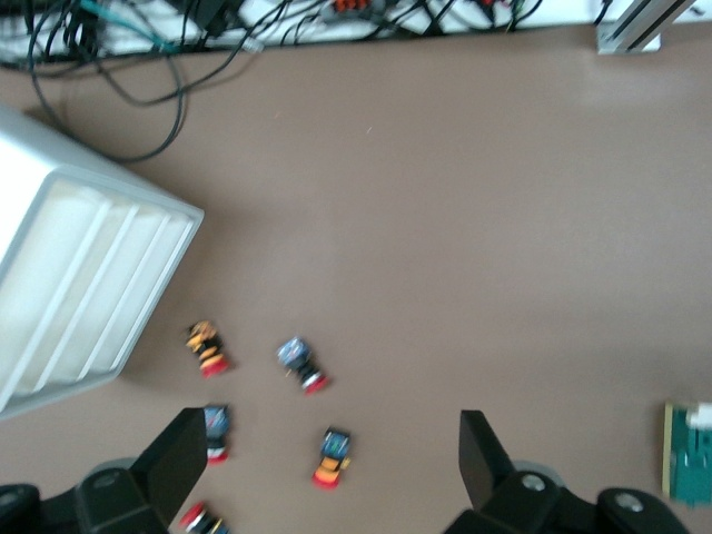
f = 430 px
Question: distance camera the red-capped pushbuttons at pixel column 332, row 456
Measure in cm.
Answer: 58.6

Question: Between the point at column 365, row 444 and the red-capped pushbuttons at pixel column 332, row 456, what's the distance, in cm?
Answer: 5.3

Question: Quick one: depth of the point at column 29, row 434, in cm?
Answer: 65.5

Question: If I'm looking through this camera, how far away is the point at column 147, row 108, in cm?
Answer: 64.7

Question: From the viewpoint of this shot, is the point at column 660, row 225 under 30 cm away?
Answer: no

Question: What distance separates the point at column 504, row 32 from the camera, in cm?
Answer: 60.5

